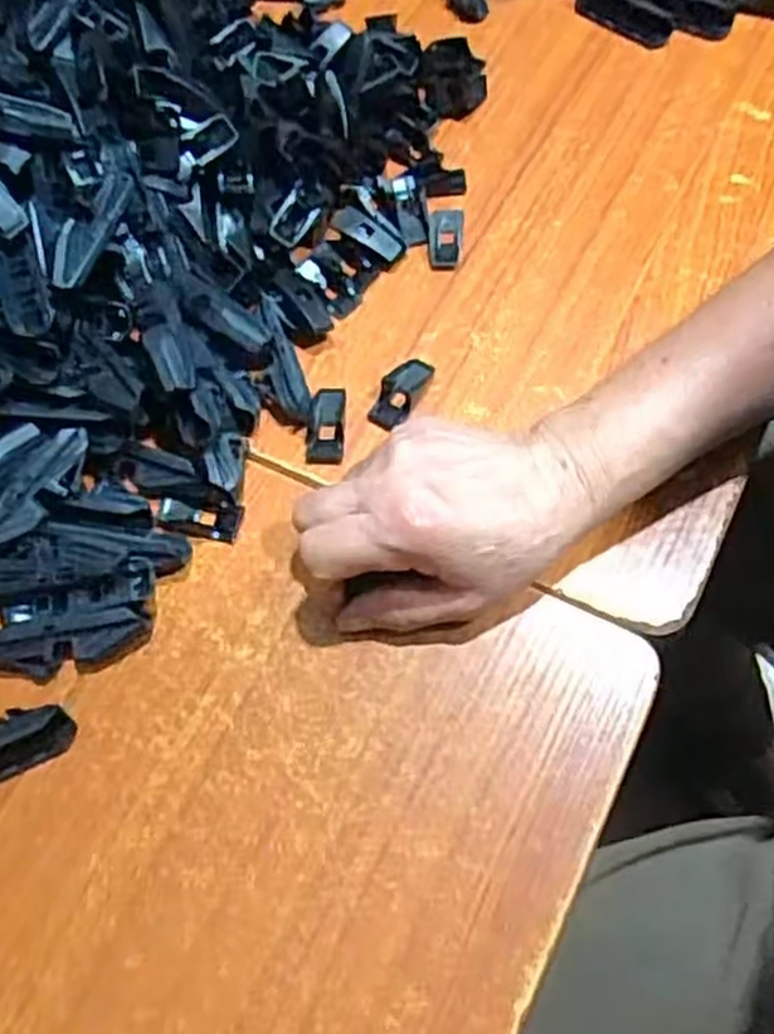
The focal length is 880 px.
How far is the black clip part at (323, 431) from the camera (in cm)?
44.4
